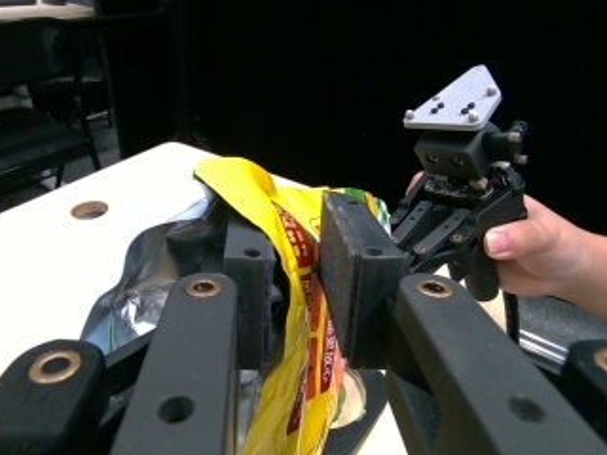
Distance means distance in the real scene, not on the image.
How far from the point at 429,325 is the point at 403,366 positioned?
1.5cm

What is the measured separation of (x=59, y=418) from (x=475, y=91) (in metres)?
0.279

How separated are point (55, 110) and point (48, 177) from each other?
26.6cm

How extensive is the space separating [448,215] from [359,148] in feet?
3.033

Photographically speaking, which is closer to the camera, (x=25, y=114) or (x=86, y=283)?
(x=86, y=283)

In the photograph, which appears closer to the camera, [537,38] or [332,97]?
[537,38]

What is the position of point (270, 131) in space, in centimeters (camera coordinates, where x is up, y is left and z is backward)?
(31.0, 11.0, -132.9)

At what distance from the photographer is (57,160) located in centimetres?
114.8

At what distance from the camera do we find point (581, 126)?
892 millimetres

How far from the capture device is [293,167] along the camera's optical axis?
1.340 m

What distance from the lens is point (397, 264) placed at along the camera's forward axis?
0.084 metres

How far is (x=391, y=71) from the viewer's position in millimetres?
1043

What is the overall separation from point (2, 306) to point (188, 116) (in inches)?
47.20

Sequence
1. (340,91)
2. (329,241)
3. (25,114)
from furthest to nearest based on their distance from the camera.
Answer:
(25,114)
(340,91)
(329,241)

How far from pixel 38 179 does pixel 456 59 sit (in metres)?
1.547

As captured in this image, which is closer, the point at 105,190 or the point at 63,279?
the point at 63,279

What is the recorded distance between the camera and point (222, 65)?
4.352 ft

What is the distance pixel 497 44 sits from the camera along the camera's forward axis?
2.953 feet

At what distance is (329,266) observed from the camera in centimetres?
10.3

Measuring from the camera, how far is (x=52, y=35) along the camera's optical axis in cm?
101.5

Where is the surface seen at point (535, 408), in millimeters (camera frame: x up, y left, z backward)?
(-23, -29, -54)

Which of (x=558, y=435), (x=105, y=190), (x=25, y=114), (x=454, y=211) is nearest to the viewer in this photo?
(x=558, y=435)

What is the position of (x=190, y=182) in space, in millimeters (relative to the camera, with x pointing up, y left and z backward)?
(69, 177, -630)
